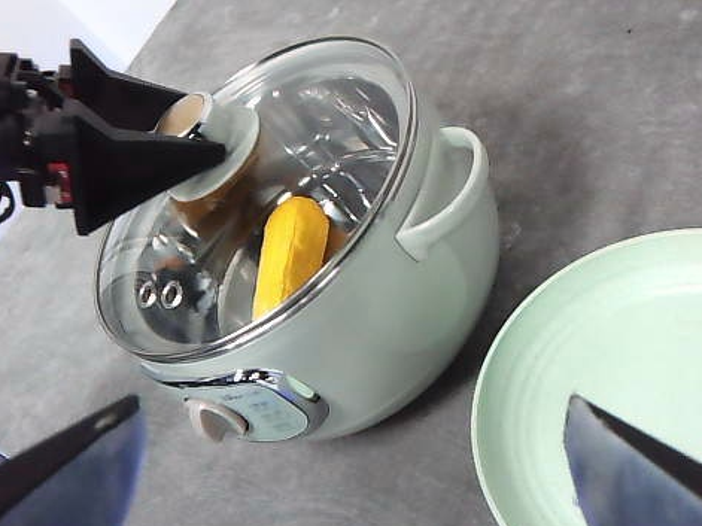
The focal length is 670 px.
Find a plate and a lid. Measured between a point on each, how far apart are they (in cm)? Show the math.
Plate: at (683, 330), depth ≈ 35.5 cm
Lid: at (312, 124), depth ≈ 48.3 cm
Gap across the image ≈ 24.7 cm
Depth gap = 48.3 − 35.5 = 12.8 cm
Straight-line distance = √(gap across the image² + depth gap²) = √(24.7² + 12.8²) = 27.8 cm
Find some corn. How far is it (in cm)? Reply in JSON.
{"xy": [295, 228], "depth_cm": 45.2}
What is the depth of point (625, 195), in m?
0.42
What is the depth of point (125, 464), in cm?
11.9
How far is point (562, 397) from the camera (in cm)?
37.4
